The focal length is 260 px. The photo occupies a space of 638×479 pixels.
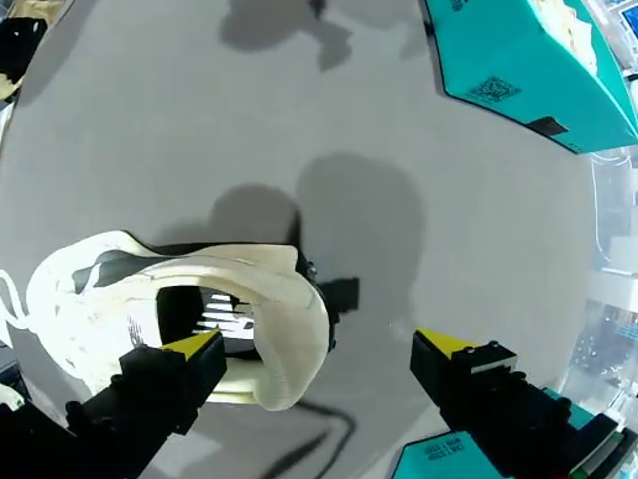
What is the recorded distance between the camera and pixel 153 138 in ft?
0.610

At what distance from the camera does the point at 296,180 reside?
20.3 centimetres

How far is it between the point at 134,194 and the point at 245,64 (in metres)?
0.152

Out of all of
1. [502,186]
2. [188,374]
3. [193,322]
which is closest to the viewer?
[188,374]

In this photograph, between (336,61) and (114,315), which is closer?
(114,315)

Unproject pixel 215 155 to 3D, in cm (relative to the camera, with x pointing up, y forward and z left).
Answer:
(6.8, 19.4, 8.4)

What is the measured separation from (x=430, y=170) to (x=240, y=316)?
0.647 feet

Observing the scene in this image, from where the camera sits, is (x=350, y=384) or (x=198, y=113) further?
(x=350, y=384)

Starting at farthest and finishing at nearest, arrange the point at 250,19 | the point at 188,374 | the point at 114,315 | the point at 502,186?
1. the point at 502,186
2. the point at 250,19
3. the point at 114,315
4. the point at 188,374

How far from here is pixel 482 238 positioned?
0.226 meters

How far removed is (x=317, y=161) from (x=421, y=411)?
28.0cm

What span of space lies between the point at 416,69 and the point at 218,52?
19.3 cm

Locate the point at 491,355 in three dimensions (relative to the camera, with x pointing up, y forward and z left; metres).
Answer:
(-0.036, 0.063, -0.054)

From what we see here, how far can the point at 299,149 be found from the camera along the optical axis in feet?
0.664

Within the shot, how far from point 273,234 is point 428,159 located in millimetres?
151

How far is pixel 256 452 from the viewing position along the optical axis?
0.211 metres

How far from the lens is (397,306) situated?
21.9 cm

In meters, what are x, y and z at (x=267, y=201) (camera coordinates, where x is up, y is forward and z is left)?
(0.030, 0.202, 0.040)

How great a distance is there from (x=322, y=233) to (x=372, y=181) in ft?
0.198

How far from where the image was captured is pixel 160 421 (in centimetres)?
5.1

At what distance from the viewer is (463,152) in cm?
22.0

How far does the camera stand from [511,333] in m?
0.239
